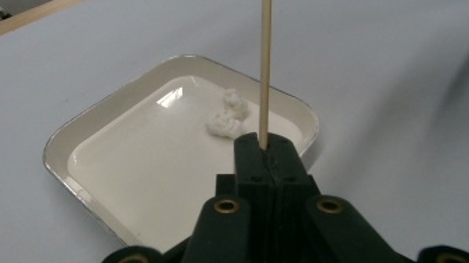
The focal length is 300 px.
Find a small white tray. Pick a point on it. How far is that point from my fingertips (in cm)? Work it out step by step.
Where the fingertips would meet: at (257, 157), depth ≈ 11.2 cm
Small white tray: at (134, 156), depth ≈ 21.5 cm
Forward = object depth - fingertip depth = 21.5 - 11.2 = 10.3 cm
Right of the fingertips ≈ -7.8 cm
Down from the fingertips ≈ 0.5 cm
Total distance = √(forward² + right² + down²) = √(10.3² + (-7.8)² + 0.5²) = 12.9 cm
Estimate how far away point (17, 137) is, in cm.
23.7
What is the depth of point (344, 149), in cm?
21.1
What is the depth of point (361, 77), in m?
0.264
